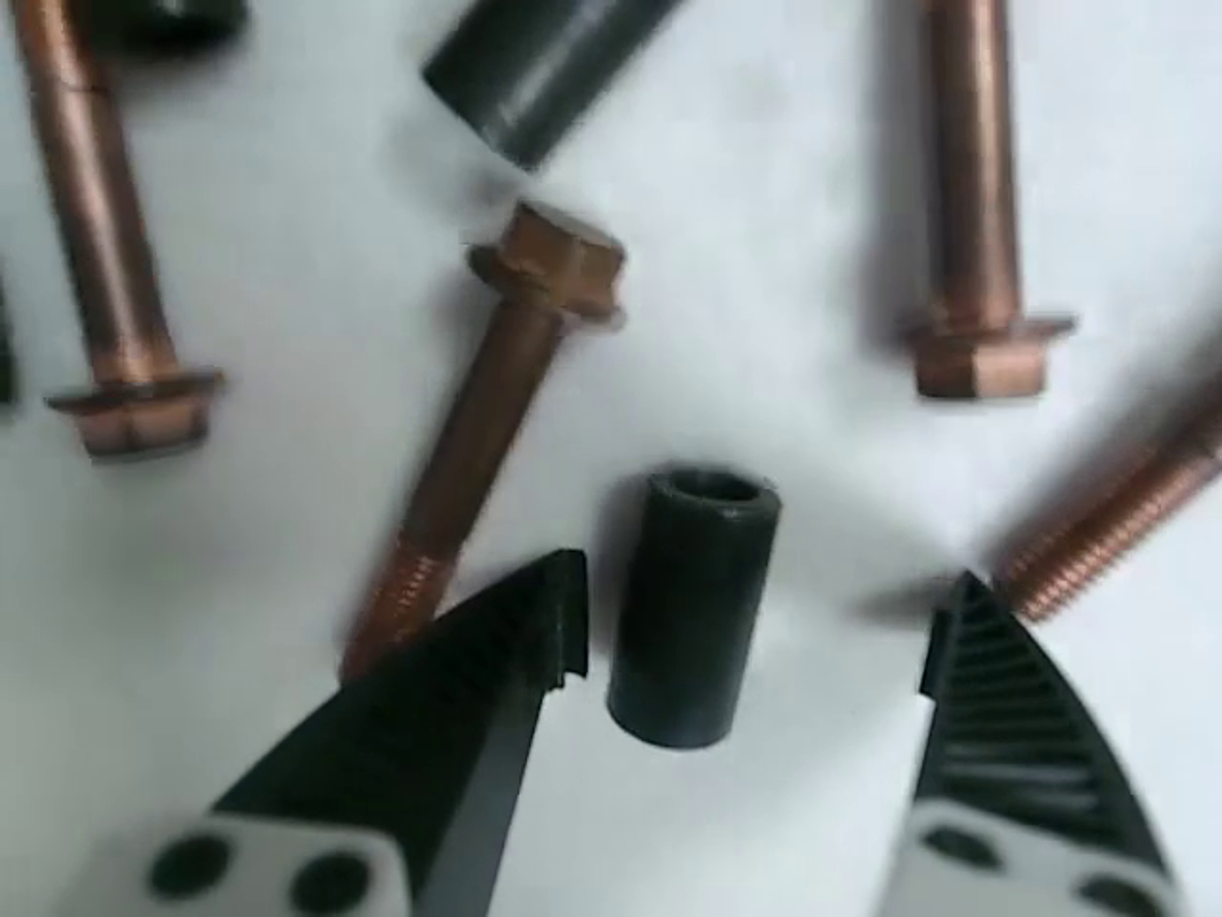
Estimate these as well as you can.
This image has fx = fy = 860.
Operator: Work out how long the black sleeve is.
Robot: Around 3.7cm
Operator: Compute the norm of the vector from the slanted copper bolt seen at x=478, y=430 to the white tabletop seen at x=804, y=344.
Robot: Around 4.3cm
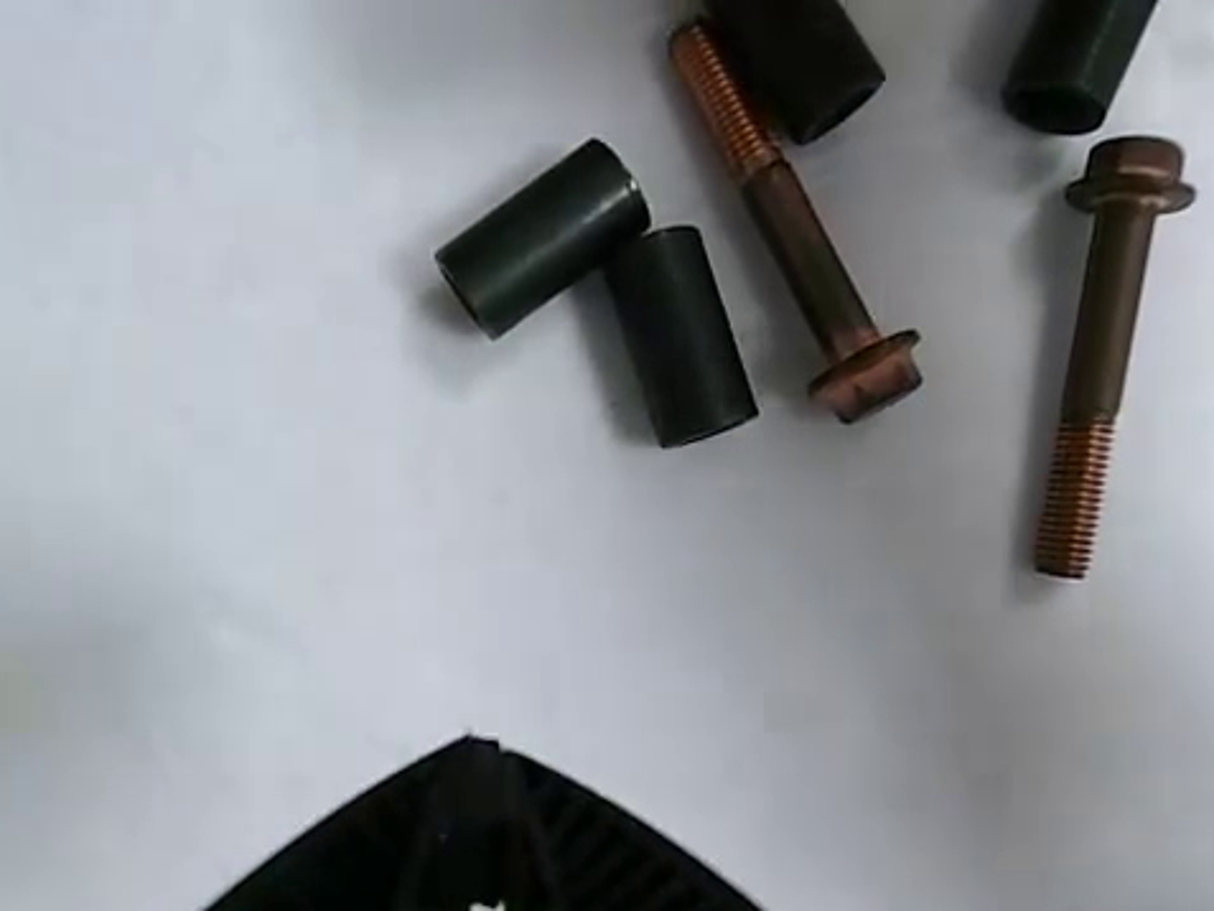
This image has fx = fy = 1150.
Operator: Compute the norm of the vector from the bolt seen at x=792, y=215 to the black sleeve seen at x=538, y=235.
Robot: Around 4.4cm
